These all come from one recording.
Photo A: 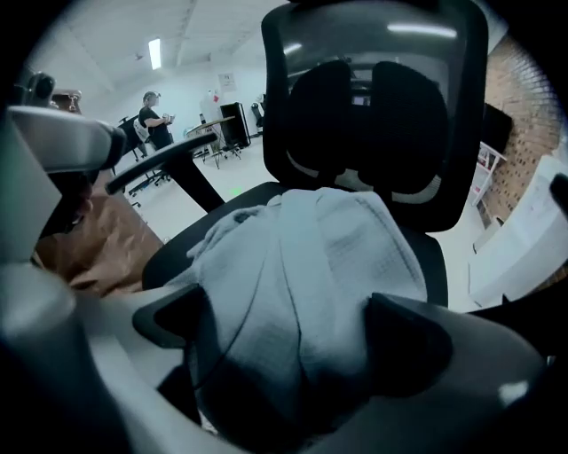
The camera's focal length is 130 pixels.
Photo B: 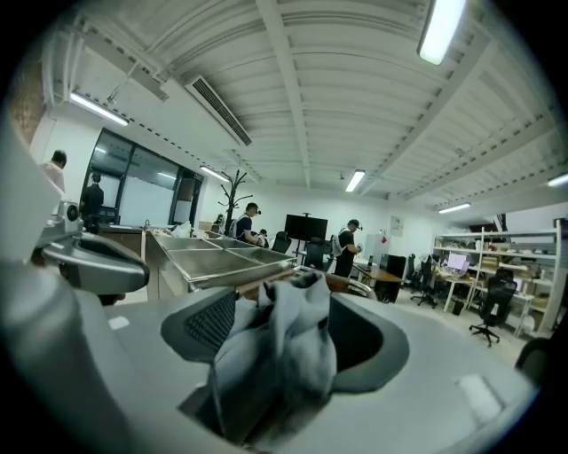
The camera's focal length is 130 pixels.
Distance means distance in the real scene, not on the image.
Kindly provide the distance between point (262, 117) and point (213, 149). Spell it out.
One hundred seventy-two centimetres
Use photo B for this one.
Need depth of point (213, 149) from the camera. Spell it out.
Two hundred ninety-five centimetres
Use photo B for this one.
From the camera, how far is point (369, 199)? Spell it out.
Three hundred seventy-seven centimetres
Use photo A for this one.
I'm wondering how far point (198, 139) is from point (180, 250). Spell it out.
Twenty-seven centimetres
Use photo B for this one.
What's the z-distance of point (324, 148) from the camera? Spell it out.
Two hundred fifty-six centimetres
